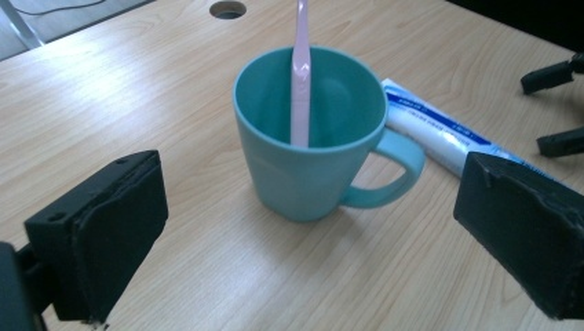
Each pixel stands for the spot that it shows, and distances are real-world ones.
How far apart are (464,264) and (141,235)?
0.227m

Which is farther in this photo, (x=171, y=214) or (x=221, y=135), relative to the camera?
(x=221, y=135)

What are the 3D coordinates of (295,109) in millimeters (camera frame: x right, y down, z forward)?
(2, -35, 188)

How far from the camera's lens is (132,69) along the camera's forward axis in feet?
1.058

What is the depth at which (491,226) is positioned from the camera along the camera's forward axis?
7.5 cm

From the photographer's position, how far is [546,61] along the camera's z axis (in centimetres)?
36.8

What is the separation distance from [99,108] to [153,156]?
262 millimetres

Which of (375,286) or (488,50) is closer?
(375,286)

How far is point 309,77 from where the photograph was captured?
0.187m

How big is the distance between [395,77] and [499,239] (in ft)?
0.965

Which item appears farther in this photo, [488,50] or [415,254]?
[488,50]

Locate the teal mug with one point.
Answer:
(314, 138)

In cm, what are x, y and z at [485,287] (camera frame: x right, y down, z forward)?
(13.7, 8.6, 21.0)

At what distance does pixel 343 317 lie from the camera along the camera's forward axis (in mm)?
195

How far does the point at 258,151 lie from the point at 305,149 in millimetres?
29

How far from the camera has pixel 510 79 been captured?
345 mm

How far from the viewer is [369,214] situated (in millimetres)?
238

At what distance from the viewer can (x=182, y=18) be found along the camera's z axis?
1.254 feet
